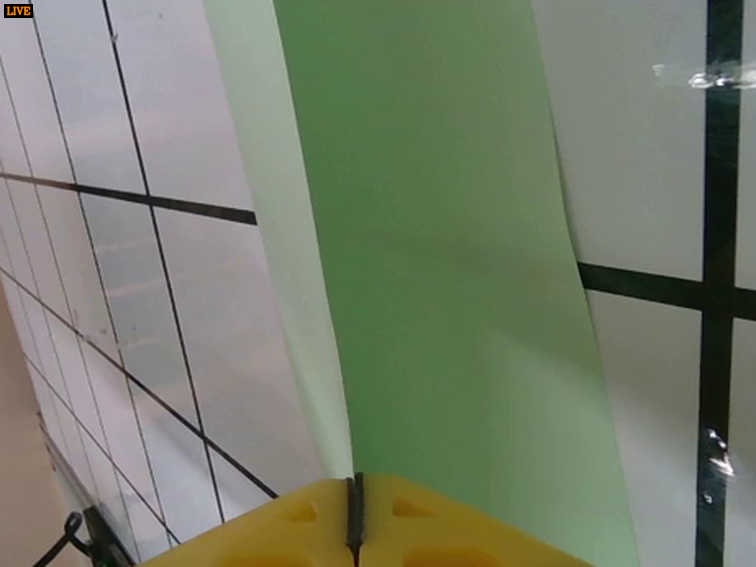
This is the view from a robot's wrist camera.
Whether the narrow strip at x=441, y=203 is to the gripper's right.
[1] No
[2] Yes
2
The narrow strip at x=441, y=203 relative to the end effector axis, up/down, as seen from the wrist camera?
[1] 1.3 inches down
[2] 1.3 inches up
2
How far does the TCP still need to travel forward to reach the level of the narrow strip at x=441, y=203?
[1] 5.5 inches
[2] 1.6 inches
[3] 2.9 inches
2
